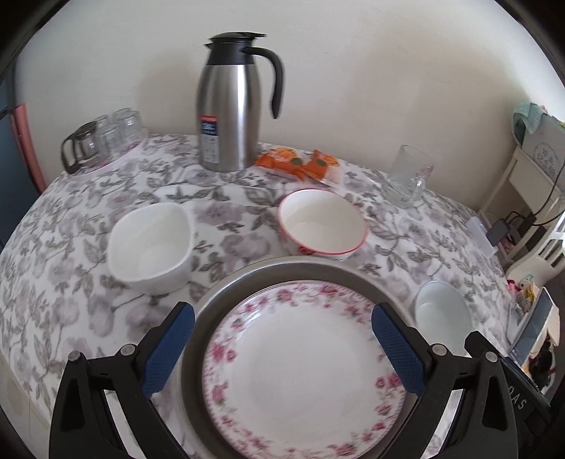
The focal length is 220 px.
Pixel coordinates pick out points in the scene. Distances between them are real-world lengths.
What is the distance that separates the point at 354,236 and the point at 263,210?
14.5 centimetres

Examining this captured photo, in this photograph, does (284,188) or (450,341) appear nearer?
(450,341)

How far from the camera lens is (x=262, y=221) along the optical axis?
0.33 m

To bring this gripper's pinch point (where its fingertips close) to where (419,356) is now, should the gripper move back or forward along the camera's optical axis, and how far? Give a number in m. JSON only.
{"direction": "back", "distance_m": 0.069}

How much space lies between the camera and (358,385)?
0.17 meters

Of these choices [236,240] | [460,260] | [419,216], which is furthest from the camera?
[419,216]

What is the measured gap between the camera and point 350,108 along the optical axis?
16.84 inches

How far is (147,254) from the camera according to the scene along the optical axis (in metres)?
0.27

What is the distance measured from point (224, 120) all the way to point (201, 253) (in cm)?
23.2

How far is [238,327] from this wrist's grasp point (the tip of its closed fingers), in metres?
0.08

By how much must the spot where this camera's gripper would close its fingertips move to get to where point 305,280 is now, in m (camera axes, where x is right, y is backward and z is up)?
(0.023, -0.080, -0.002)

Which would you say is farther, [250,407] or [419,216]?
[419,216]

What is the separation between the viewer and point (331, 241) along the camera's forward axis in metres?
0.32

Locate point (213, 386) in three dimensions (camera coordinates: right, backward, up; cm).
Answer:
(-5.5, -14.1, -11.5)

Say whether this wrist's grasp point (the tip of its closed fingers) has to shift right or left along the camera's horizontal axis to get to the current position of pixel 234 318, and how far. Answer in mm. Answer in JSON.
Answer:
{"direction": "left", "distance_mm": 41}

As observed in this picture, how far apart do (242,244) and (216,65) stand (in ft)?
1.00

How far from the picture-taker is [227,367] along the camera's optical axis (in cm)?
16.4

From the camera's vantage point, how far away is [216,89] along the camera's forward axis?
0.950 ft

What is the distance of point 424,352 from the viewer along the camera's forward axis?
0.206ft

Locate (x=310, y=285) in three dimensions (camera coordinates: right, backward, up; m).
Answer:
(0.028, -0.210, -0.041)

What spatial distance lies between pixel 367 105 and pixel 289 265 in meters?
0.44

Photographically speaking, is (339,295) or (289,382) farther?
(339,295)

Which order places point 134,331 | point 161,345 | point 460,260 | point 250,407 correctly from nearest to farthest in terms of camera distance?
point 161,345, point 250,407, point 134,331, point 460,260

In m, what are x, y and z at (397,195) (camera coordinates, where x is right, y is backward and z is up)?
(0.239, -0.397, 0.098)

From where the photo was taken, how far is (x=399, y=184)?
382 millimetres

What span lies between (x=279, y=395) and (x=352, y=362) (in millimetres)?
80

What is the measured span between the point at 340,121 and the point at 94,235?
57.2cm
